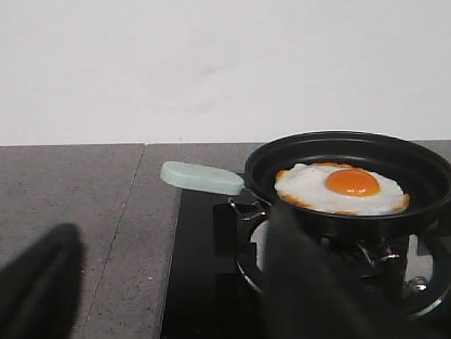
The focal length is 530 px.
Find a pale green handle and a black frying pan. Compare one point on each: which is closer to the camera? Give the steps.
Pale green handle: pixel (202, 178), depth ≈ 39.3 cm
Black frying pan: pixel (430, 173), depth ≈ 45.7 cm
Depths: 39.3 < 45.7
Closer: pale green handle
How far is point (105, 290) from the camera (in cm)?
45.2
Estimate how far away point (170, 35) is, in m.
0.681
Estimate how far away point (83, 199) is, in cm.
60.4
